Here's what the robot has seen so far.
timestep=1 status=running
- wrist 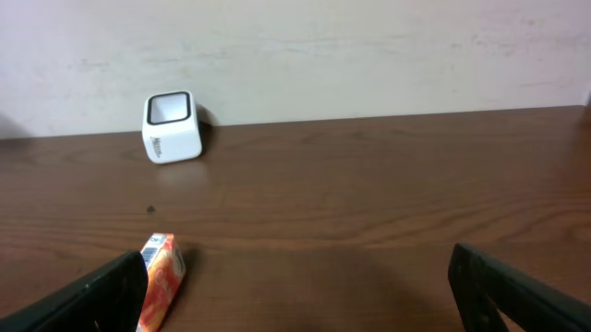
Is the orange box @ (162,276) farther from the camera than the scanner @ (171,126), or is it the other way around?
scanner

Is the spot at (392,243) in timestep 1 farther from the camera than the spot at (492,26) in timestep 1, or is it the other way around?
spot at (492,26) in timestep 1

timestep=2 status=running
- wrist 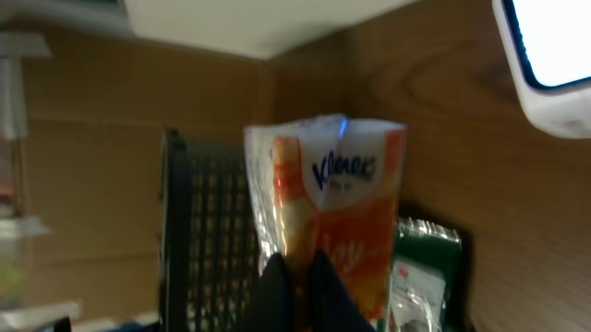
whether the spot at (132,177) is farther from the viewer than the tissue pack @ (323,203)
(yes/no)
Yes.

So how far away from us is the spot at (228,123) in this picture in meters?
0.907

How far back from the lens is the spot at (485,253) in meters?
0.294

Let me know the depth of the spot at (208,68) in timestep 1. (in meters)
0.548

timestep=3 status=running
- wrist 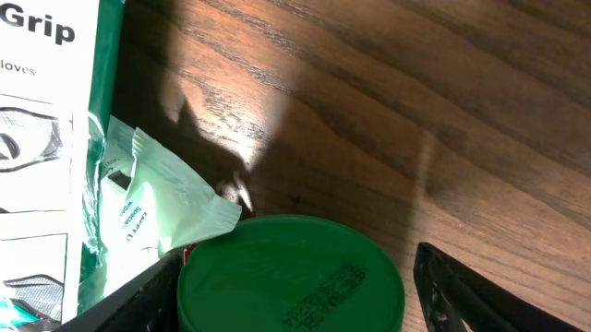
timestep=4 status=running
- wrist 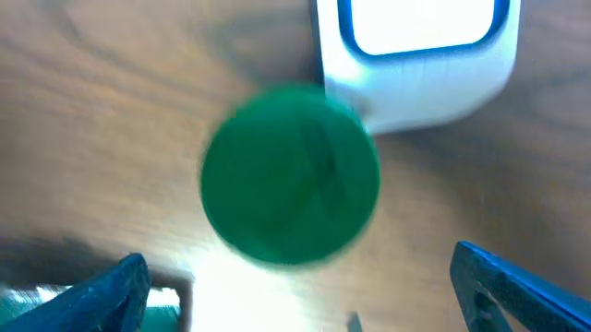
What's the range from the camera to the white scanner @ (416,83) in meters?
0.130

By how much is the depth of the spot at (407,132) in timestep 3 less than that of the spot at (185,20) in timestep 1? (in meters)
0.399

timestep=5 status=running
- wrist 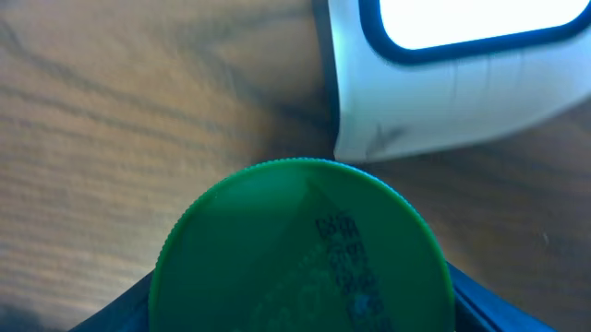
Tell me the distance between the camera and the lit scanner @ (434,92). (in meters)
0.087

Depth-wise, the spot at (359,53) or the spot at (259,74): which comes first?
spot at (359,53)

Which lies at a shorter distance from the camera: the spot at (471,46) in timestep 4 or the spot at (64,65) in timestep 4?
spot at (471,46) in timestep 4

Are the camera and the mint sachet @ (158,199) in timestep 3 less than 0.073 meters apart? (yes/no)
No.

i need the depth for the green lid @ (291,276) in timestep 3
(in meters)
0.085

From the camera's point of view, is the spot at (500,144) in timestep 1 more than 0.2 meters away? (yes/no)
Yes.

